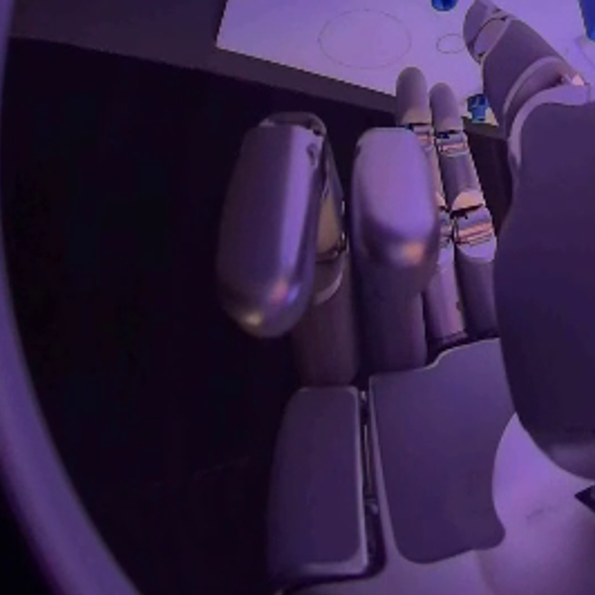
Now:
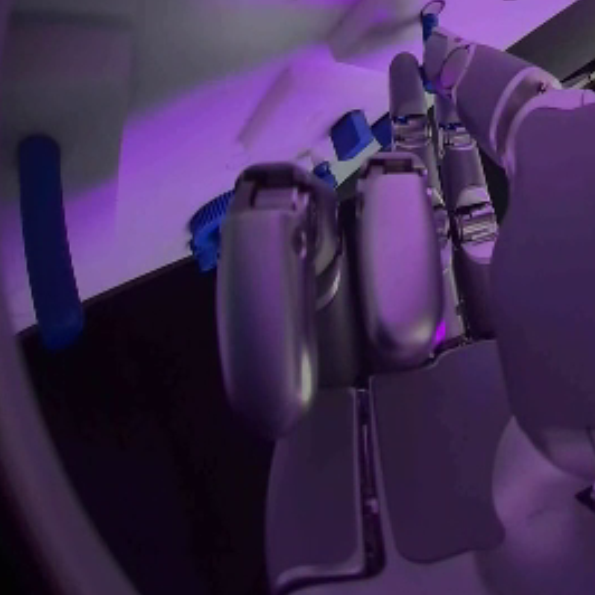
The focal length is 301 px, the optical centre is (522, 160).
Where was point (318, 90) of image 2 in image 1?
out of view
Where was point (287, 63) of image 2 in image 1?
out of view
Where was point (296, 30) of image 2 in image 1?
out of view
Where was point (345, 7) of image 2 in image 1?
out of view
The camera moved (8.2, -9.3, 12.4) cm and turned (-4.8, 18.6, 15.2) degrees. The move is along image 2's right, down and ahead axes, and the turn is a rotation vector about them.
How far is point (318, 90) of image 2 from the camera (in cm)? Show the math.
In image 1: out of view, so can't triangulate
Depth: about 12.0 cm
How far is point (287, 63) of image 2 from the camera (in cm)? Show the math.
In image 1: out of view, so can't triangulate
Depth: about 9.5 cm
